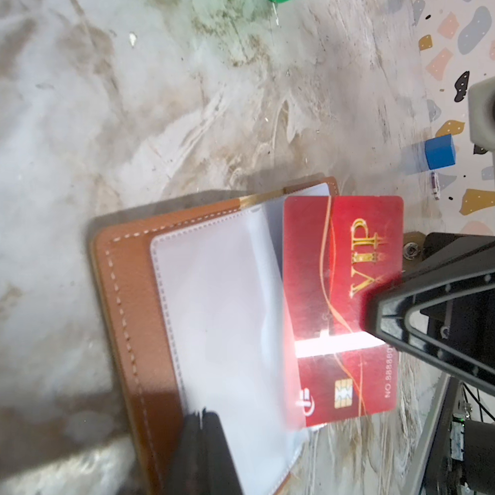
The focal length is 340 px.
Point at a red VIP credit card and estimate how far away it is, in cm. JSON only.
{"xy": [341, 232], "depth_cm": 13.0}
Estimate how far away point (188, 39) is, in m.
0.12
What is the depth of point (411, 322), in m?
0.15
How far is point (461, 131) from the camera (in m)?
0.57
